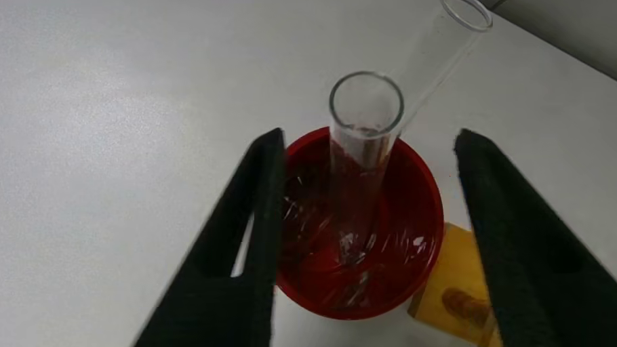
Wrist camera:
Quick one: depth of the cup at (409, 255)? No need to be exact. Tell me briefly.
206 mm or so.
Camera distance of the spot at (399, 80)? No need to be exact. Tell me briefly.
That's 297 mm.
Along the viewing direction, how far away is the spot at (212, 171)? No need to be exact. Tell me briefly.
That's 278 mm.
does the spot at (177, 240) sit further than 200 mm away from the lens
Return a boolean.
true
What depth would a depth sensor at the camera report for the spot at (195, 141)? No need to be exact. Tell me briefly.
Its depth is about 279 mm.
What's the distance from my viewpoint to the spot at (53, 66)? No need to be exact. Tell me briefly.
Around 273 mm.
Estimate the distance from the camera to the spot at (146, 156). No need to be exact. Tell me briefly.
I'd say 274 mm.
What's the camera's distance to the spot at (289, 308)? No need to be exact. Tell me briefly.
Somewhere near 275 mm.
